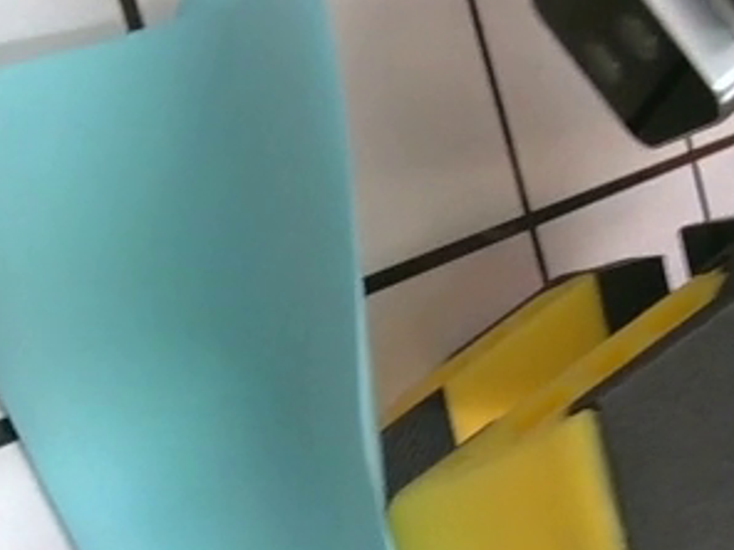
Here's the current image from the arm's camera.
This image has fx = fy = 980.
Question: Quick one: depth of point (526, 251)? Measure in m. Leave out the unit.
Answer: 0.248

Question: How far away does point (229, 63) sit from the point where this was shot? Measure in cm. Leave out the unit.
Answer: 18.3

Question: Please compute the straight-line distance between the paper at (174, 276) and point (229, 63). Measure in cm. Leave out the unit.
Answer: 4.1

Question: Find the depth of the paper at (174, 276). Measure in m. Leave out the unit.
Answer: 0.172

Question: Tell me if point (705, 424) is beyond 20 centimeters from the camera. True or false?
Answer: false

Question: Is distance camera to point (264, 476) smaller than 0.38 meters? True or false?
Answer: true

